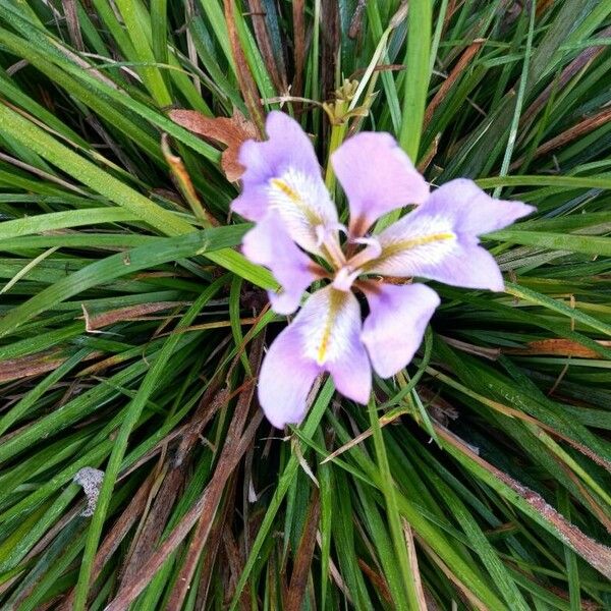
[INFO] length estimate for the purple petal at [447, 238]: 43 mm.
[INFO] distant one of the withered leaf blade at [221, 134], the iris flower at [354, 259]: The withered leaf blade.
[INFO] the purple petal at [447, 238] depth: 231 mm.
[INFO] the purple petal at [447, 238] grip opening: 24 mm.
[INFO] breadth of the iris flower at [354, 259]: 71 mm.
